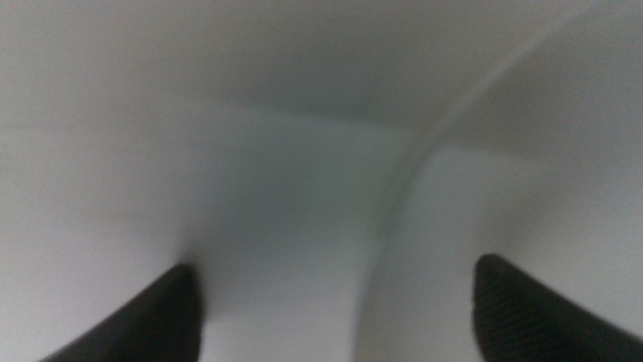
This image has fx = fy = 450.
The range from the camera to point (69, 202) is 4.4 inches.
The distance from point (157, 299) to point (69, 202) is 1.4 inches.
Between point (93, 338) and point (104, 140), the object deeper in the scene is point (104, 140).
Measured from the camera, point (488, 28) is 4.6 inches away.
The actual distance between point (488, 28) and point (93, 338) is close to 4.4 inches.
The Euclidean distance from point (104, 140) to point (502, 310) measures 4.0 inches.
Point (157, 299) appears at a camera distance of 3.9 inches.
